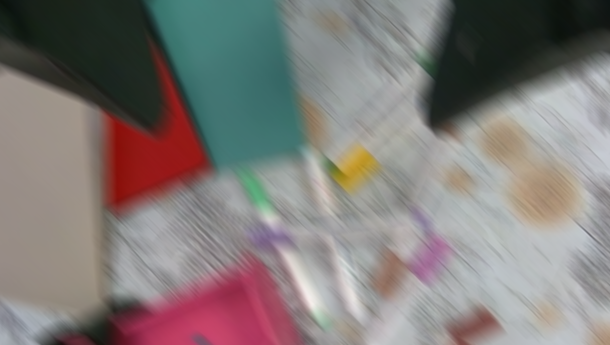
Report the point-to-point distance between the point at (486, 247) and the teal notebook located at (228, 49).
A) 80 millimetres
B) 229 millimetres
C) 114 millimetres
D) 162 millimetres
B
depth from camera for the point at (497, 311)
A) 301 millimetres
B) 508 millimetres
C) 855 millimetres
A
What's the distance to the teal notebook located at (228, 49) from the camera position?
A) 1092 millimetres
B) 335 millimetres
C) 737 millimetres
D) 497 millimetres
B
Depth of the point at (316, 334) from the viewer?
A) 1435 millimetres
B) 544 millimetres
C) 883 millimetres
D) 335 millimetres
D
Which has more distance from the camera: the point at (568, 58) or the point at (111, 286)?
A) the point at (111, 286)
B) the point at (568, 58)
A
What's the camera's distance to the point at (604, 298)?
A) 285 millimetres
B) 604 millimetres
A
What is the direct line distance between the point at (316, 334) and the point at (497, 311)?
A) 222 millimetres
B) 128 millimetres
B
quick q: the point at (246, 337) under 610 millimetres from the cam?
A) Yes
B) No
A
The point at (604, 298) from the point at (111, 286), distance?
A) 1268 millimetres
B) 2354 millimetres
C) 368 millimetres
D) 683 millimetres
C
